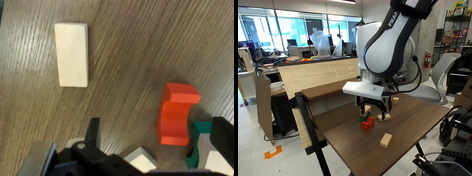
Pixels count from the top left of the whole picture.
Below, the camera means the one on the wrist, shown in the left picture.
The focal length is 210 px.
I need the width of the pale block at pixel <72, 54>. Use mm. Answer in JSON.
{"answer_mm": 29}
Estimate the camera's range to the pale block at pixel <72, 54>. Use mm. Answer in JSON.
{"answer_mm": 194}
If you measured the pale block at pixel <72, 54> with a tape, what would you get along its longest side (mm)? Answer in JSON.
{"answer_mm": 60}
